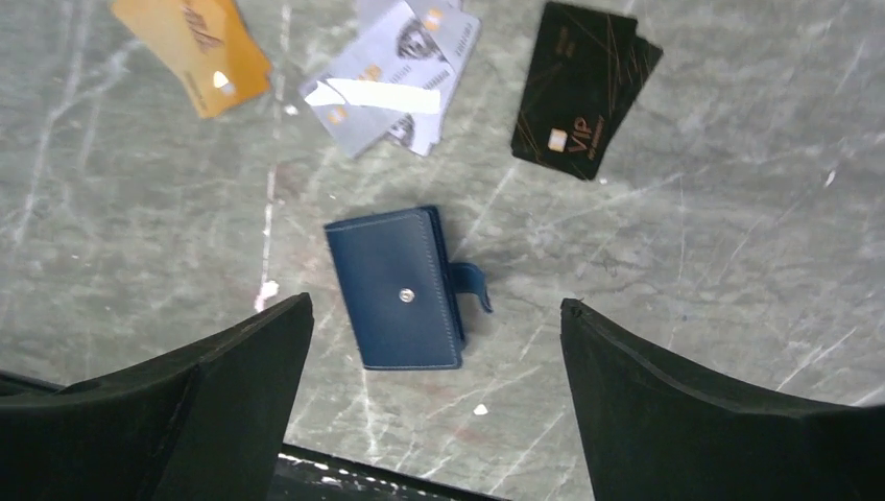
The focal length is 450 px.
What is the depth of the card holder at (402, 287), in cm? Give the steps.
Real size: about 10.2 cm
Edges: (391, 212), (436, 368)
Apparent size = sqrt((436 - 391)^2 + (368 - 212)^2) = 162 px
Depth = focal length * real size / apparent size = 450 * 10.2 / 162 = 28.3 cm
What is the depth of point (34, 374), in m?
0.372
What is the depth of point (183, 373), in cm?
8.2
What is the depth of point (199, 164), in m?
0.307
